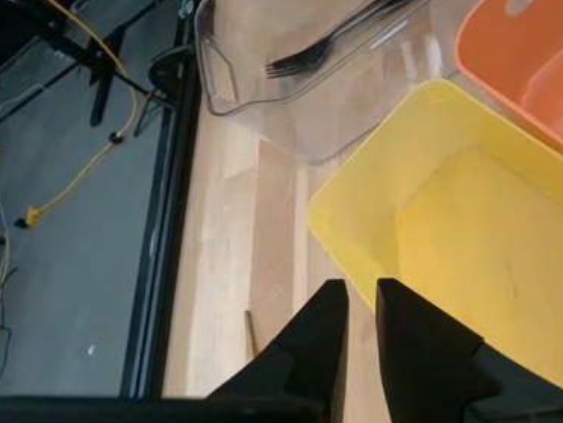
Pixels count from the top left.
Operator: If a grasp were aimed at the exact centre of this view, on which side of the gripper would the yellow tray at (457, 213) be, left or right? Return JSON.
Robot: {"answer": "right"}
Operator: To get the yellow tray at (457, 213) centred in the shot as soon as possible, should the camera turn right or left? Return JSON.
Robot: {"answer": "right"}
